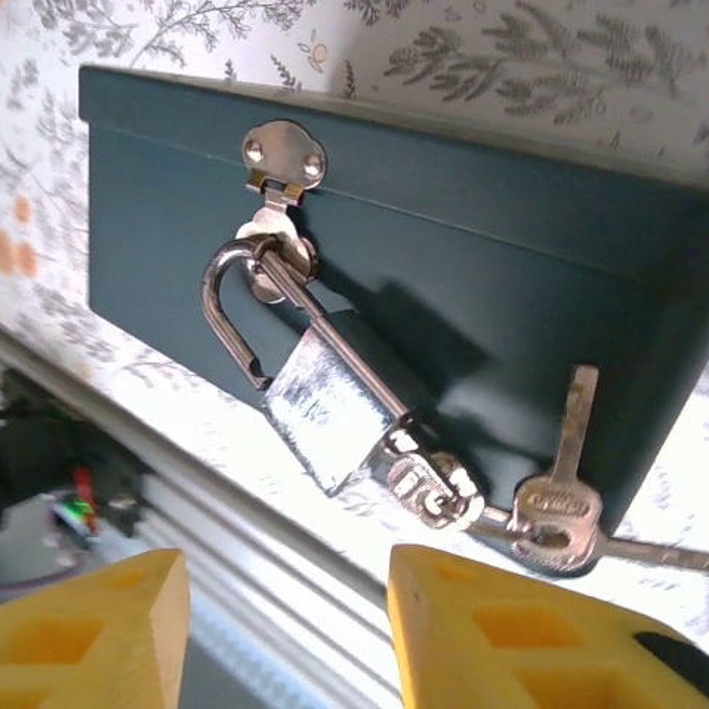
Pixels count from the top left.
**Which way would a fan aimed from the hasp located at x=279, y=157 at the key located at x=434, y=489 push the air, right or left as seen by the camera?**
right

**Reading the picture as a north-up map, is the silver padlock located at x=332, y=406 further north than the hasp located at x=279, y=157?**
no

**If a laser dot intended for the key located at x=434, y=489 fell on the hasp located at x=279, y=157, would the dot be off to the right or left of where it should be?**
left

